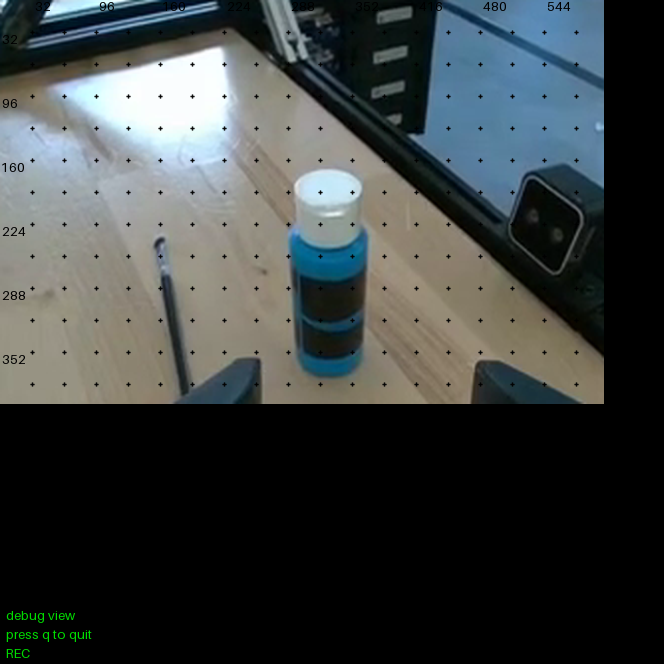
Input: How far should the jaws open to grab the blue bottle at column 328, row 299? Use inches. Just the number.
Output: 1.3
